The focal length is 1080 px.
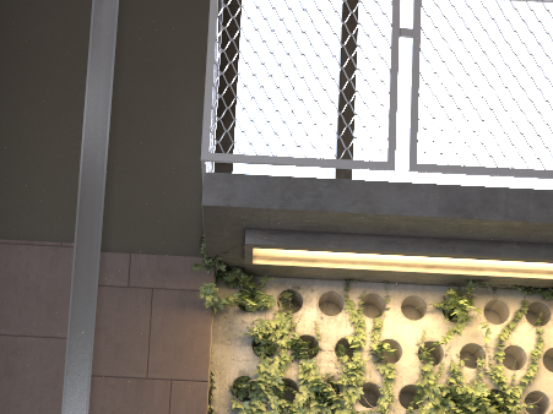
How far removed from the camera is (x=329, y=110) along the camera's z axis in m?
6.45

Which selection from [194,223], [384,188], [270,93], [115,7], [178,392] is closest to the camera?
[115,7]

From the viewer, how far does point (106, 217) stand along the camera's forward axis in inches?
236

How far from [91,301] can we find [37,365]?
10.5ft

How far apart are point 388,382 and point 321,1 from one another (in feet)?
7.53

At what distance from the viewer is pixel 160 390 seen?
18.5ft

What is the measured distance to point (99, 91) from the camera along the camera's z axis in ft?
8.79

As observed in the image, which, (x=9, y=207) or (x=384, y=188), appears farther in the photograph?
(x=9, y=207)

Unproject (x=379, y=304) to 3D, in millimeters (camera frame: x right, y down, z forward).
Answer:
(584, 544, 6143)

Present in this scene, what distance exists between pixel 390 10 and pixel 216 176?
2.04 m

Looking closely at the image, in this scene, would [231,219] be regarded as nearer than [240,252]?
Yes

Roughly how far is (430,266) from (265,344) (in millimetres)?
987

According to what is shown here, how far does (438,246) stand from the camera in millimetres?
5373

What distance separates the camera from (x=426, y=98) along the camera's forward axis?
6.50 m

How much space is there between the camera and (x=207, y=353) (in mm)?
5730

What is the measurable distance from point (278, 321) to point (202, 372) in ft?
1.72

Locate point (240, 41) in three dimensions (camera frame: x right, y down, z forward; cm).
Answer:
(-21, -93, 659)

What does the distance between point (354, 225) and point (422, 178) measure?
1159mm

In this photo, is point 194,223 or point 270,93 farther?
point 270,93

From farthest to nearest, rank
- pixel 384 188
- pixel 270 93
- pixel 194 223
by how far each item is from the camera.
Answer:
pixel 270 93 → pixel 194 223 → pixel 384 188

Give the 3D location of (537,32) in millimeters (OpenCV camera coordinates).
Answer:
(1503, -971, 6678)

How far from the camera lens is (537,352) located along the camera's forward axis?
5924 millimetres

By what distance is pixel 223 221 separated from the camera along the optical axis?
5286 mm
